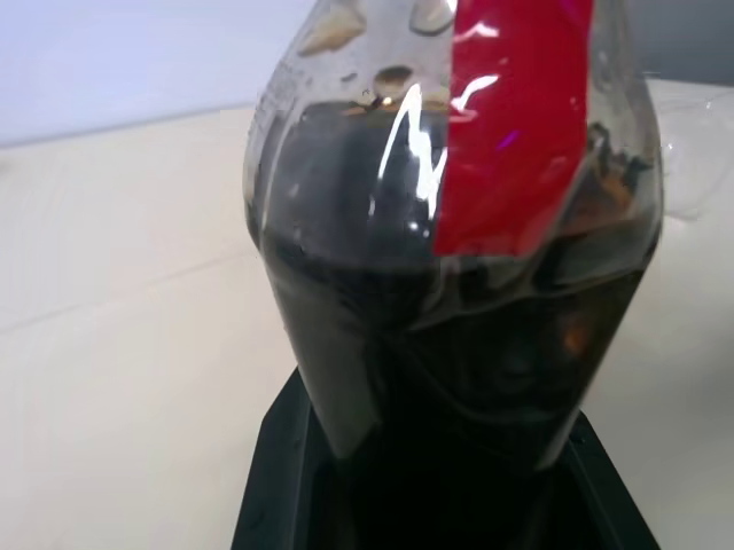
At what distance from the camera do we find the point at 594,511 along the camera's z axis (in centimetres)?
5.9

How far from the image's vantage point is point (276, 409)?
77mm

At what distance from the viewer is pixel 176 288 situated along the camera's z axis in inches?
9.99

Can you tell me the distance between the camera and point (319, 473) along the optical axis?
60 mm

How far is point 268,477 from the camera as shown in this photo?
63 millimetres

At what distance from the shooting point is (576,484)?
0.203 ft

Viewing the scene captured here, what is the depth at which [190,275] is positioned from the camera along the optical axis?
0.263 m

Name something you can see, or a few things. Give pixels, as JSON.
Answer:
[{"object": "red label strip", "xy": [458, 229]}]

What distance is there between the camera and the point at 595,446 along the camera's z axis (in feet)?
0.233
